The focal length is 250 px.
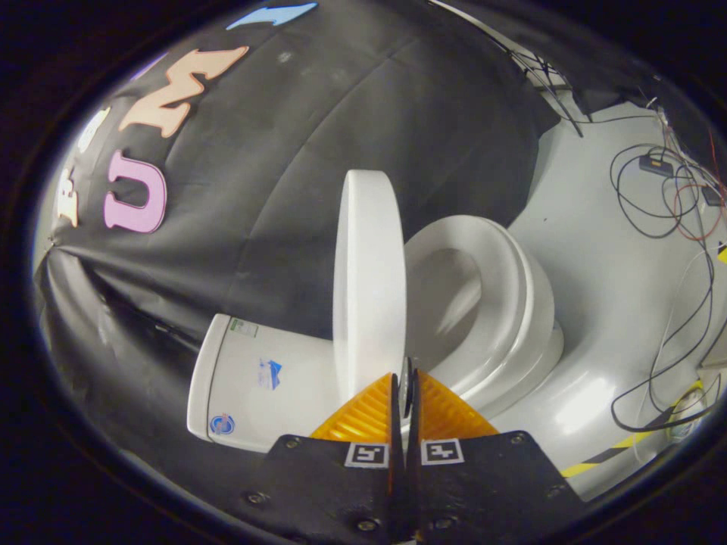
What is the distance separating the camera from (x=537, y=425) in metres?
0.355

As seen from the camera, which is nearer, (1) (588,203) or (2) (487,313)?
(2) (487,313)

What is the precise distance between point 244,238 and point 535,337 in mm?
749

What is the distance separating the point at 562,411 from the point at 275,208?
3.050ft

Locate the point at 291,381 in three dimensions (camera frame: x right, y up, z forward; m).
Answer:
(-0.156, -0.249, 0.446)

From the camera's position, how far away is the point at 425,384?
0.116 metres

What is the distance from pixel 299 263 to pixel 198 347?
0.476 metres

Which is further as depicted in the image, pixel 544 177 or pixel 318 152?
pixel 544 177

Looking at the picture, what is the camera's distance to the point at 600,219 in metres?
0.446

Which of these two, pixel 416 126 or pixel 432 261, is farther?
pixel 416 126

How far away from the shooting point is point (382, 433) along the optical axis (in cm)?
7.9

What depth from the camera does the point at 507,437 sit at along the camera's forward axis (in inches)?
2.21

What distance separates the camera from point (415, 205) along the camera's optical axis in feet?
2.230

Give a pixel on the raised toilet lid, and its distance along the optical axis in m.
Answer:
(369, 284), 0.137 m

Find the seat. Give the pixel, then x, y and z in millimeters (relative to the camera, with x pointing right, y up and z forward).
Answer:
(499, 303), at (153, -40, 250)

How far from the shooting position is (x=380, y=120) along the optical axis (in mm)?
527

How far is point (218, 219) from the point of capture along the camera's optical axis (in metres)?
0.640

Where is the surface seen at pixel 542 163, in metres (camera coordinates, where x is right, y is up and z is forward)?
(0.667, 0.509, 0.689)

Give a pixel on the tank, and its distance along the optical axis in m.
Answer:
[257,382], 0.407 m

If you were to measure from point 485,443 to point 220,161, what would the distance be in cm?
78.7

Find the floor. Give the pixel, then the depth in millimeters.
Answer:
[594, 250], 447 millimeters
